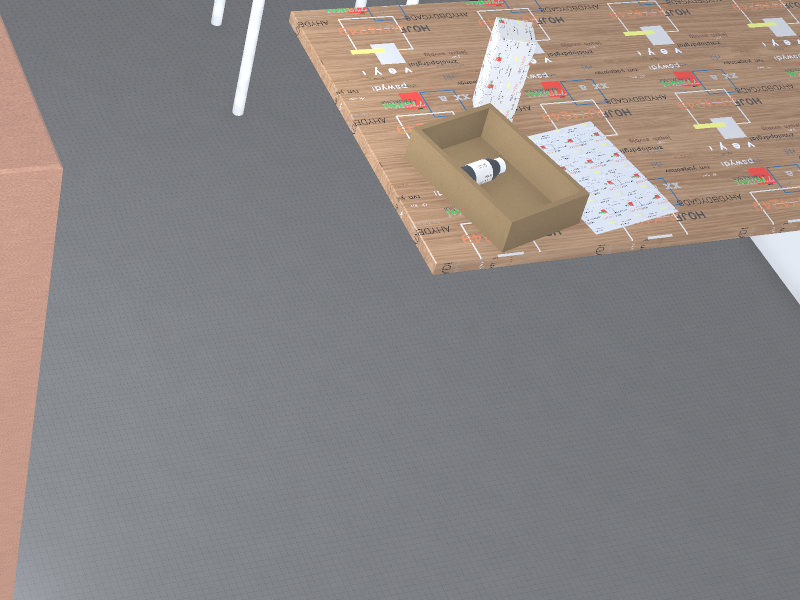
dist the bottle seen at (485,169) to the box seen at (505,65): 0.8 ft.
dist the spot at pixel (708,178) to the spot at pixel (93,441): 4.4 ft.
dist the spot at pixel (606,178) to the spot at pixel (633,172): 0.2 ft.
